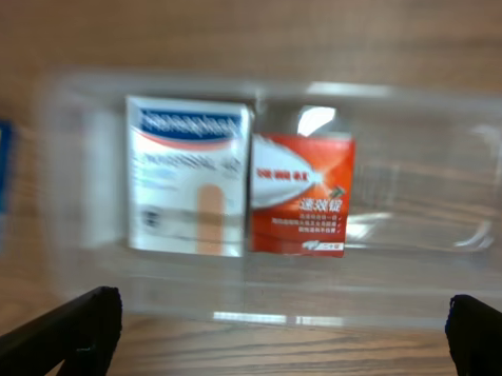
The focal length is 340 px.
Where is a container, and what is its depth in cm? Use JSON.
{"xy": [482, 218], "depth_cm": 24.8}
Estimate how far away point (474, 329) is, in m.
0.083
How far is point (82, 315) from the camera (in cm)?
7.8
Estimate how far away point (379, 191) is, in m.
0.244
